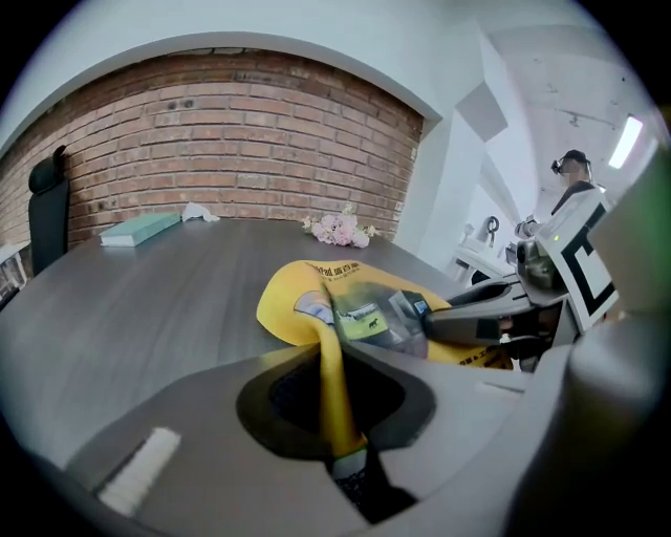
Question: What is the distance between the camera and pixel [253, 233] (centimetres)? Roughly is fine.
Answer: ~44 cm

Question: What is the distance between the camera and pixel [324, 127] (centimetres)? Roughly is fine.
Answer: ~51 cm

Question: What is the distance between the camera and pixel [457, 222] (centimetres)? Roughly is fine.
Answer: ~81 cm

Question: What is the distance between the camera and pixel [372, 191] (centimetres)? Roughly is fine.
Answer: ~73 cm

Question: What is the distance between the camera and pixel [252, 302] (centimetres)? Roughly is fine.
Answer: ~20 cm

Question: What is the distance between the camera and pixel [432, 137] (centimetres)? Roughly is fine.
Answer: ~60 cm

